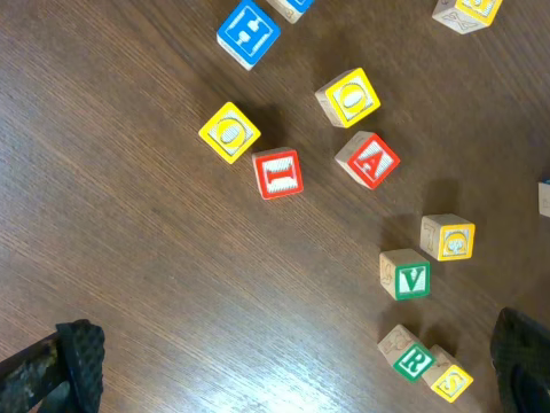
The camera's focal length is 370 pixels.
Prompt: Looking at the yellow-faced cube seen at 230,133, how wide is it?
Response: It's about 30 mm across.

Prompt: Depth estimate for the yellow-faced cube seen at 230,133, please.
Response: Maybe 249 mm.

